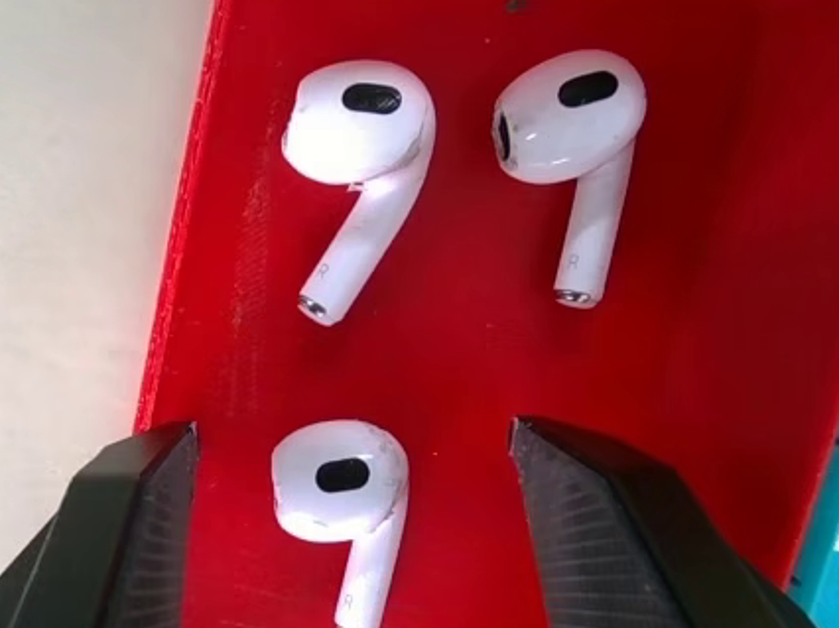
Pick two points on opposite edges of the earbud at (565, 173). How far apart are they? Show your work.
Real size ≈ 1.9 cm
Opposite edges: (498, 158), (625, 187)
Size in the image = sqrt((625 - 498)^2 + (187 - 158)^2) = 130 px
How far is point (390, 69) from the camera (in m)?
0.10
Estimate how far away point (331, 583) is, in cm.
12.3
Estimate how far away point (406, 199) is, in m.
0.11
